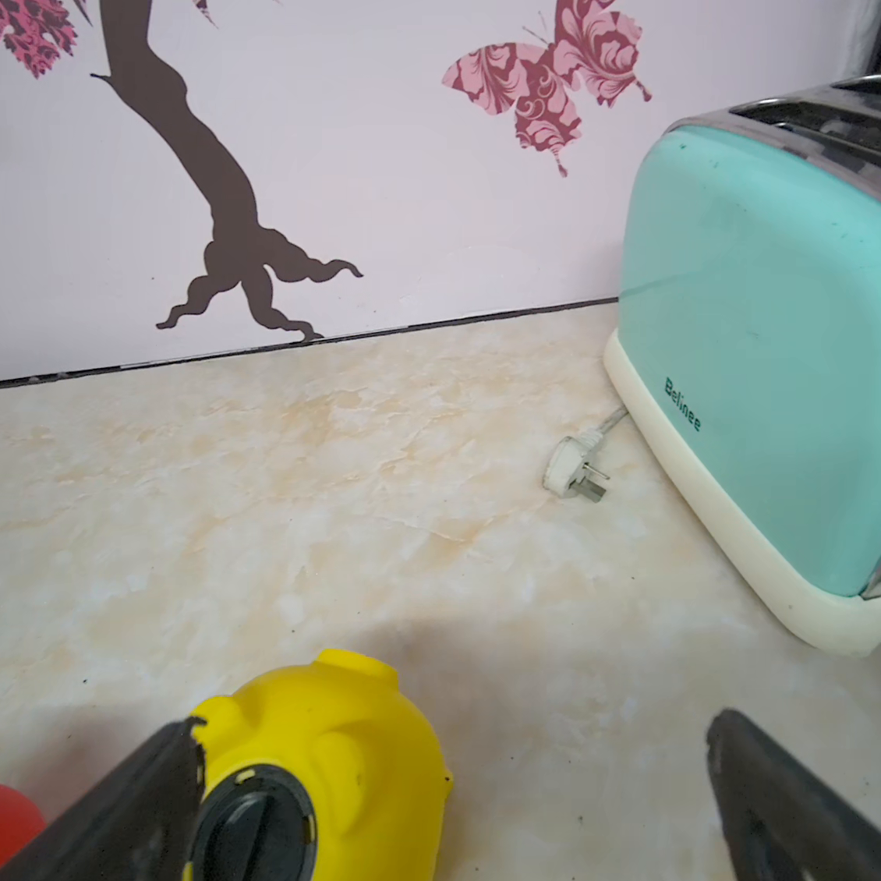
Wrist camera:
tool-frame move to the mint-green toaster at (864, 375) (centimetres) = right by 15.7, up by 2.2, forward by 13.1
